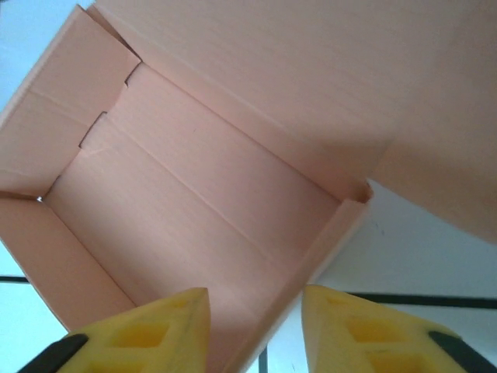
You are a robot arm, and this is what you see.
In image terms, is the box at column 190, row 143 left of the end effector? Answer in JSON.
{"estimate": true}

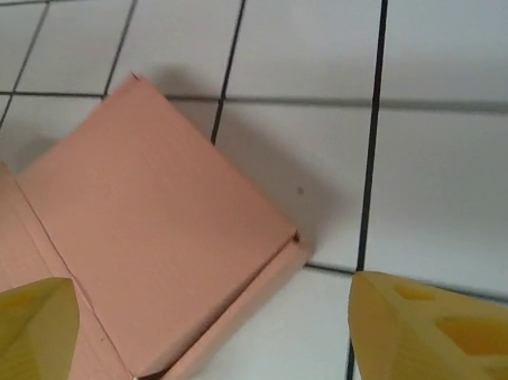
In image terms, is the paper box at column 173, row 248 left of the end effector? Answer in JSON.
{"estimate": true}

